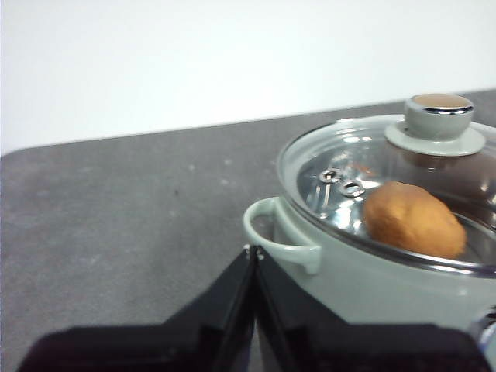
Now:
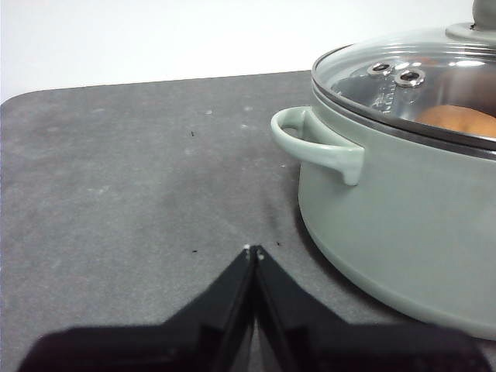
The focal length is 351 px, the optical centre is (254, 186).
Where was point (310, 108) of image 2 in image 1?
[277, 199]
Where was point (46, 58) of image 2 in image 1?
[33, 118]
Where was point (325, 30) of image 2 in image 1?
[296, 81]
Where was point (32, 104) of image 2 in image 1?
[21, 164]
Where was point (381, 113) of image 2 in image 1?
[331, 223]
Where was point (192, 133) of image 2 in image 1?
[176, 192]
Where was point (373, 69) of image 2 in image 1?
[324, 175]
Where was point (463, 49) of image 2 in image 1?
[400, 150]
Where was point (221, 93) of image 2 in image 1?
[202, 145]
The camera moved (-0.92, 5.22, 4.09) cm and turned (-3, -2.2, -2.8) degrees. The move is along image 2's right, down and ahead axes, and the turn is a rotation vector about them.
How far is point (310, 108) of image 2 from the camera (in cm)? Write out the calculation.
Same point in image 1: (277, 199)
Lens distortion: small
Without the rotation = (277, 199) rotated by (3, 2.2, 2.8) degrees = (290, 182)
Disparity in y = 182 - 108 = 74 px
Pixels from centre = 182 - 186 = -4 px
Depth = (focal length * move down - pixels from centre * move ahead) / disparity = (351 * 5.22 - (-4) * 4.09) / 74 = (1832.22 - (-16.36)) / 74 = 1848.58 / 74 = 25.0 cm
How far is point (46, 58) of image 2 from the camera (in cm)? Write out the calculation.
Same point in image 1: (33, 118)
Lens distortion: small
Without the rotation = (33, 118) rotated by (3, 2.2, 2.8) degrees = (53, 90)
Disparity in y = 90 - 58 = 32 px
Pixels from centre = 90 - 186 = -96 px
Depth = (focal length * move down - pixels from centre * move ahead) / disparity = (351 * 5.22 - (-96) * 4.09) / 32 = (1832.22 - (-392.64)) / 32 = 2224.86 / 32 = 69.5 cm
